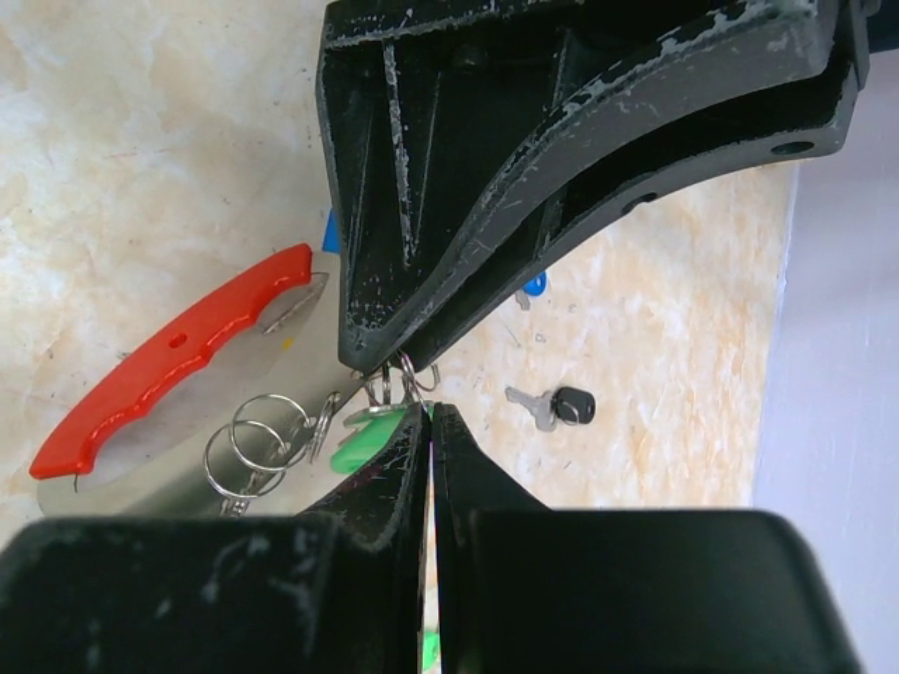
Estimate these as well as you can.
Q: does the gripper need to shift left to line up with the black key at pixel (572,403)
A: Nope
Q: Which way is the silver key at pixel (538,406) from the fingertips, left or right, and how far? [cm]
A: right by 6.0
